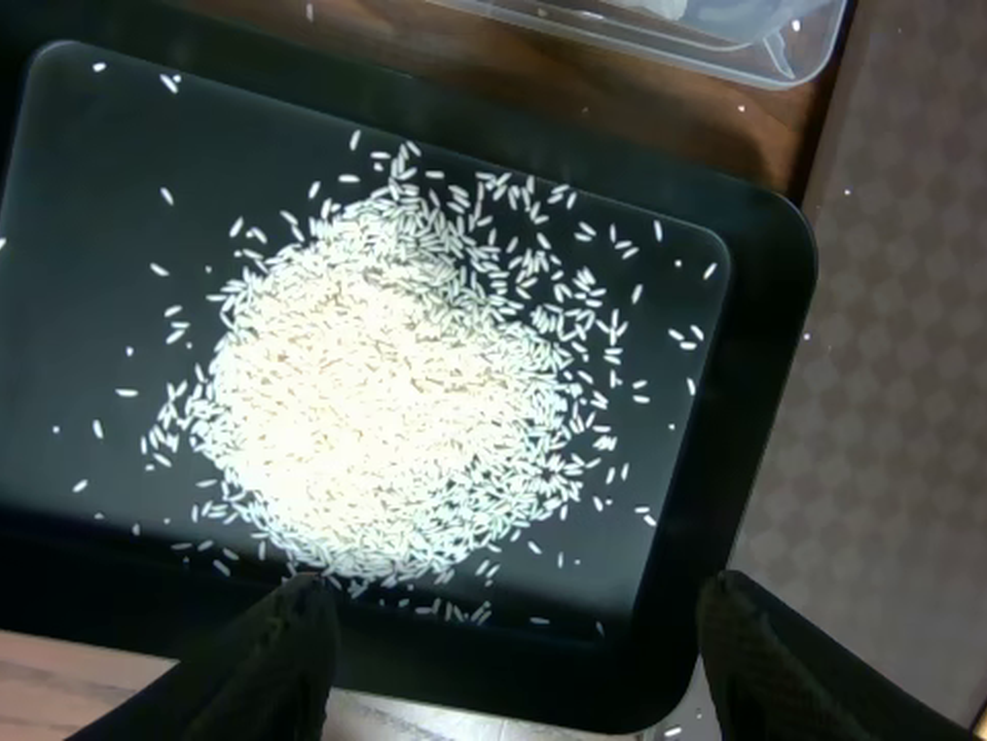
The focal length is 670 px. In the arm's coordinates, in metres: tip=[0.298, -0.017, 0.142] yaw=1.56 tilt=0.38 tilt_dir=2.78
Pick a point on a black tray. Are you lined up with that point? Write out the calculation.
Black tray: pixel (3, 577)
Where the gripper would land: (453, 424)
Gap right in the picture ≈ -0.146 m
Gap up in the picture ≈ -0.046 m
Picture right, in the arm's axes = (cos(yaw), sin(yaw)) = (cos(1.56), sin(1.56)) = (0.011, 1.000)
Picture up, in the arm's axes = (-sin(yaw), cos(yaw)) = (-1.000, 0.011)
Move = gap right × picture right + gap up × picture up = -0.146 × (0.011, 1.000) + (-0.046) × (-1.000, 0.011) = (0.044, -0.147) m
New position = tip + move = (0.298, -0.017) + (0.044, -0.147) = (0.342, -0.164) m
Length of the move = √(0.044² + (-0.147)²) = 0.153 m
Lined up (within 0.02 m)? 0.153 ≥ 0.02, so no
